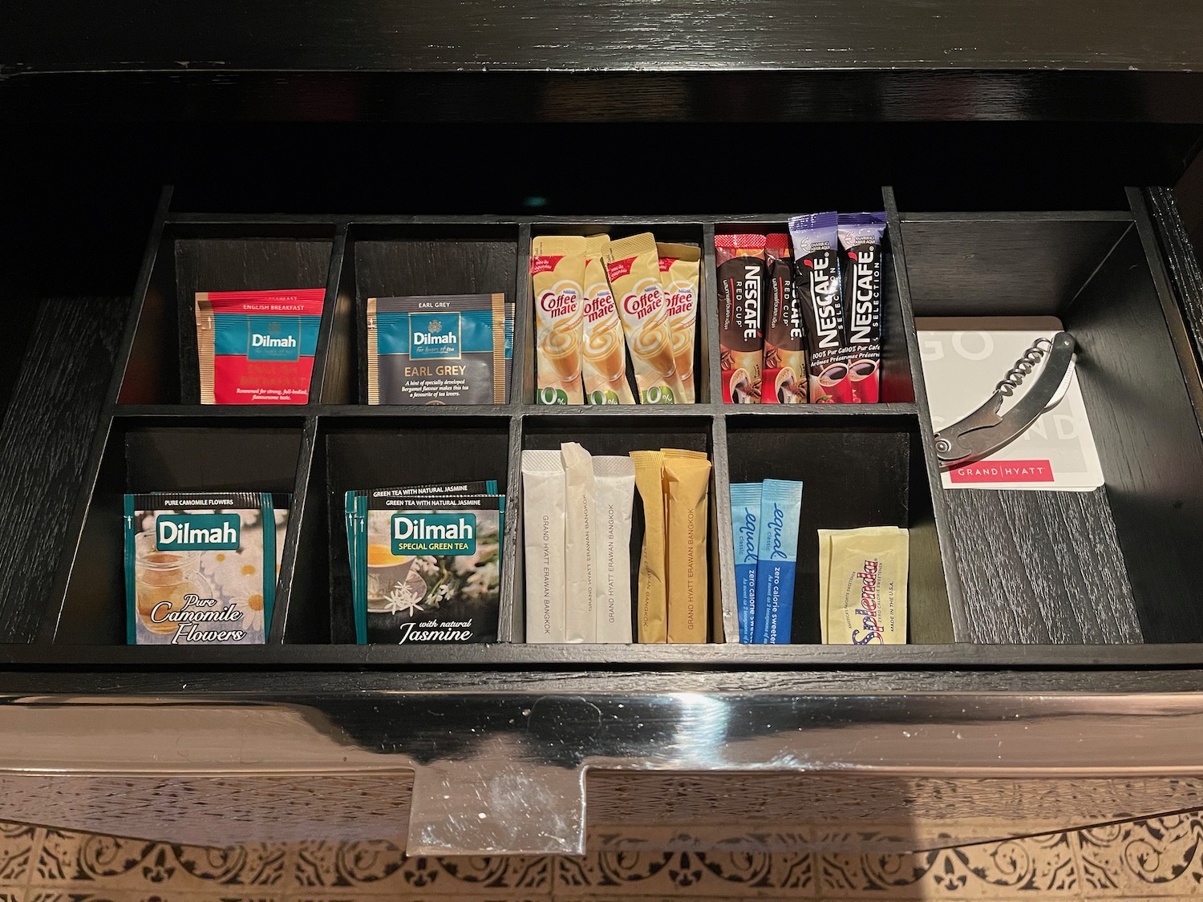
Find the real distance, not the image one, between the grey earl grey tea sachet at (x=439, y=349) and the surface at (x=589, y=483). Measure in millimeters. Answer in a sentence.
The grey earl grey tea sachet at (x=439, y=349) and the surface at (x=589, y=483) are 121mm apart.
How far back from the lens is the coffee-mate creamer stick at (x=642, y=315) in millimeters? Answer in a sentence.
The camera sees the coffee-mate creamer stick at (x=642, y=315) at a depth of 674mm.
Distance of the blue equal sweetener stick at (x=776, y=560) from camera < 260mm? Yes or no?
no
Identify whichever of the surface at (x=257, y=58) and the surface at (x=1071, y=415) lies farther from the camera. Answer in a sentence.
In terms of distance to the camera, between the surface at (x=257, y=58) and the surface at (x=1071, y=415) the larger belongs to the surface at (x=1071, y=415).
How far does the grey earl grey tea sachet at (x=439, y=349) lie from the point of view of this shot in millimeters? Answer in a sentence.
The depth of the grey earl grey tea sachet at (x=439, y=349) is 673mm.
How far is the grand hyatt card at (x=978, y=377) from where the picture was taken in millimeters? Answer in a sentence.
Judging by eye, the grand hyatt card at (x=978, y=377) is 696mm from the camera.
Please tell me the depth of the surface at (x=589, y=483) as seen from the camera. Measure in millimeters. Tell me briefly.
From the lens, the surface at (x=589, y=483) is about 617mm away.
